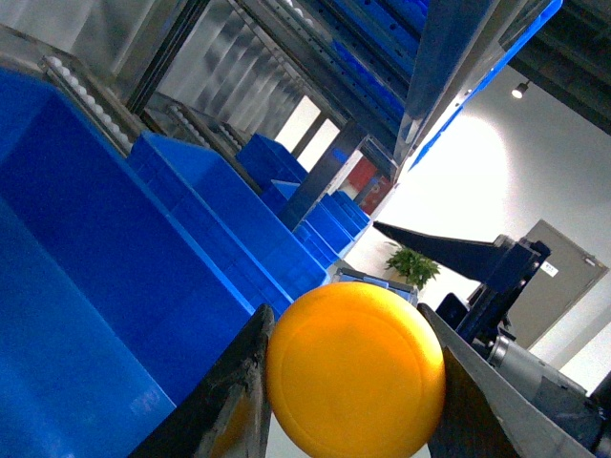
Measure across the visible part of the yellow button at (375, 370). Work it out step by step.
Real size ≈ 3.8 cm
Endpoints: (266, 370), (443, 370)
Apparent size = 443 - 266 = 177 px
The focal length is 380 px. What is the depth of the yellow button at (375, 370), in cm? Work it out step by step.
Distance = focal length · real size / apparent size = 380 · 3.8 / 177 = 8.2 cm
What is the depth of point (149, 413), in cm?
45.6
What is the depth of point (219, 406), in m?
0.07
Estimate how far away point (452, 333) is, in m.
0.09
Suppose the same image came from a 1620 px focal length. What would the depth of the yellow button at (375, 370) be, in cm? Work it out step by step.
Distance = focal length · real size / apparent size = 1620 · 3.8 / 177 = 34.8 cm
